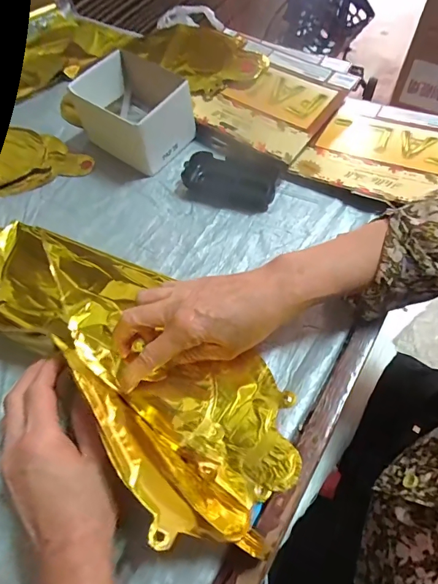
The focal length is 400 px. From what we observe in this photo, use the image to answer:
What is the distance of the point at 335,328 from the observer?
0.378 metres

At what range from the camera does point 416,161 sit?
1.506 ft

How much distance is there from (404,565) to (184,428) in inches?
7.24

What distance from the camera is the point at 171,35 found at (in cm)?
58.4

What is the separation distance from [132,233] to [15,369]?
0.611 feet

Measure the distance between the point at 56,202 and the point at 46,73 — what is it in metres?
0.262

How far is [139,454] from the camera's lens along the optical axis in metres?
0.271

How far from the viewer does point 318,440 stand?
324mm

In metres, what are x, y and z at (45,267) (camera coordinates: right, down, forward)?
(-0.186, -0.026, 0.433)

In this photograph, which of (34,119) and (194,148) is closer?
(194,148)

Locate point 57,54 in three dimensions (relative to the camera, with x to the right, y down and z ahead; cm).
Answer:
(-25.1, -36.9, 62.7)

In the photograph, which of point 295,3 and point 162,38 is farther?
point 295,3

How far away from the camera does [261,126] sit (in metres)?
0.495

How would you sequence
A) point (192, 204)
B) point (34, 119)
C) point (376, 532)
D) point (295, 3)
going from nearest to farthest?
point (376, 532) < point (192, 204) < point (34, 119) < point (295, 3)

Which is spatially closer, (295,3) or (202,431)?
(202,431)

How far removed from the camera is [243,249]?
0.441 meters

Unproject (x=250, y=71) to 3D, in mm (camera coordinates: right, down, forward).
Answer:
(41, -288, 527)

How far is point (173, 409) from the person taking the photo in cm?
36.5

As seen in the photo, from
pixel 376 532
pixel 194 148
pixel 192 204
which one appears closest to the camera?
pixel 376 532

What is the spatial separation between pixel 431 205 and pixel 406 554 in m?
0.252

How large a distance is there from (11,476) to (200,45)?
0.556 meters

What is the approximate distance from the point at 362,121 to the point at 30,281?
1.460 feet

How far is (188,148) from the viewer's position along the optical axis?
52.4 cm
